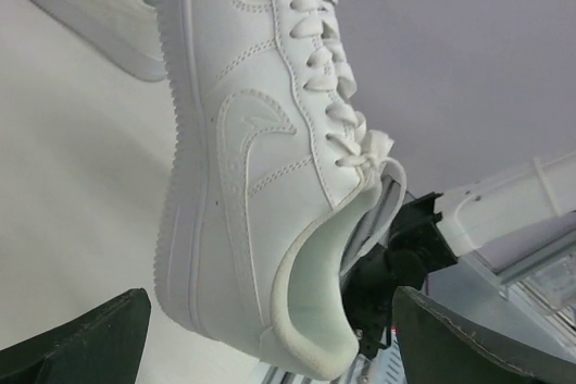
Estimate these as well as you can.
Hey, if I nudge the gripper 48 mm forward, are the fingertips going to end up past the ribbed sole located at (185, 206)? Return a boolean.
False
which direction does the ribbed sole located at (185, 206) need to be dragged to reach the white sneaker located at (278, 164), right or left?
Right
Would a 50 mm advance along the gripper axis leave the fingertips short of the level of the white sneaker located at (278, 164)? Return a boolean.
True
